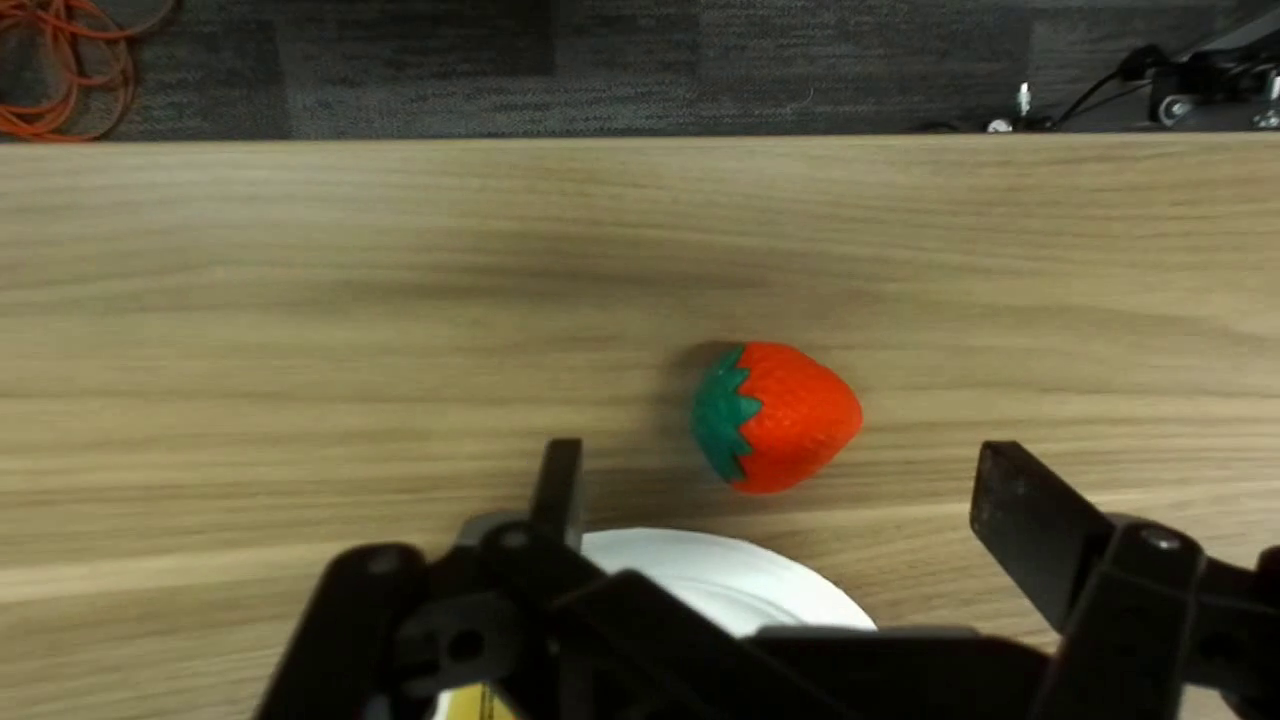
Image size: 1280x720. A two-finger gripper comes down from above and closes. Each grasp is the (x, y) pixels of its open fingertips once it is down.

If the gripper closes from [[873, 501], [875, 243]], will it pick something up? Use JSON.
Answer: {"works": false, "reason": "slips"}

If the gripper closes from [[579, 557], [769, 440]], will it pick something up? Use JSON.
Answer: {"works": false, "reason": "finger_hits_object"}

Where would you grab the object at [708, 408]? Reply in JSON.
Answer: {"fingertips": [[672, 469], [835, 326]]}

